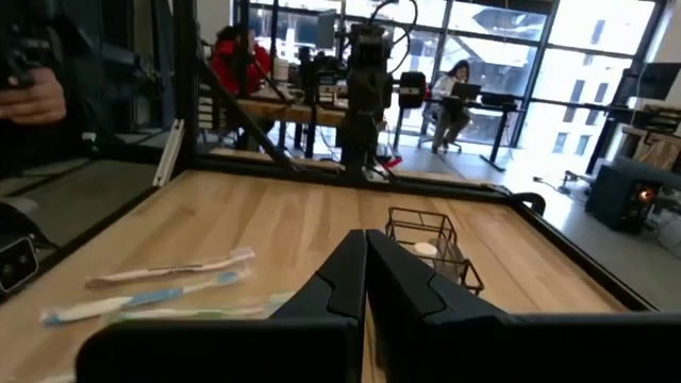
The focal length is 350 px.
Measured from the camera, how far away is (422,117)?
423.4 cm

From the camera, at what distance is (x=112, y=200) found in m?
0.577

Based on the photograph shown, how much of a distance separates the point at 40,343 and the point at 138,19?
359.2cm

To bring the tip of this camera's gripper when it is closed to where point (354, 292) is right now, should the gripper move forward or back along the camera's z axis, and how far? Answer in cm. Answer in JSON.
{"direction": "back", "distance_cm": 4.2}

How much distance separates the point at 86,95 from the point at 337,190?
21.92 inches

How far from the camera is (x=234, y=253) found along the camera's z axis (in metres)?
0.453

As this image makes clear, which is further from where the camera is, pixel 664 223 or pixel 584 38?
pixel 584 38

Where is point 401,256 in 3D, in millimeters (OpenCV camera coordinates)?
(15, 16, 84)

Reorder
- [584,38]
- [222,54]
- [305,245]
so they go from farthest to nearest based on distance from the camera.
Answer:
[584,38] > [222,54] > [305,245]

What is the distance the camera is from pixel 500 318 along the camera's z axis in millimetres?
37

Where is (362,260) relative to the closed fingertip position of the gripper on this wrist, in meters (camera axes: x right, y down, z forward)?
(-0.005, -0.001, -0.026)

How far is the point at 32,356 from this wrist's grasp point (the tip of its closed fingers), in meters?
0.346

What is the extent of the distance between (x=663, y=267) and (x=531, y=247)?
258.7cm

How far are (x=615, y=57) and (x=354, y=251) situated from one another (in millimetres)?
5508

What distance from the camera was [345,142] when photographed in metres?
0.755

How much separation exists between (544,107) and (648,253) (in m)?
2.454

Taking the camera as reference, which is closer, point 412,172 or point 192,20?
point 192,20

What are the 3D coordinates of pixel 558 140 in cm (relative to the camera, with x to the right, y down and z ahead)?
(285.3, -61.8, 446.6)

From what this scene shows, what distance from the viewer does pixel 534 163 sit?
167.48 inches

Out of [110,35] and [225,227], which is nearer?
[225,227]

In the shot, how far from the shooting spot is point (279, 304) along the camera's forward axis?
1.245 feet

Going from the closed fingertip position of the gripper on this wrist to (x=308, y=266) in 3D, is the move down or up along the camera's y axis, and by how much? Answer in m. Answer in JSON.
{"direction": "down", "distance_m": 0.085}

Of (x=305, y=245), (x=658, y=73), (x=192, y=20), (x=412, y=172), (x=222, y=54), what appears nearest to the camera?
(x=305, y=245)

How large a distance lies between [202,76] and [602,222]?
11.224 feet

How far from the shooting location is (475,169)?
12.394ft

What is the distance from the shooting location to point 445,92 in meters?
3.991

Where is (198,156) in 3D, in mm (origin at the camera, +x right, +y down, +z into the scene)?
(-306, -69, 757)
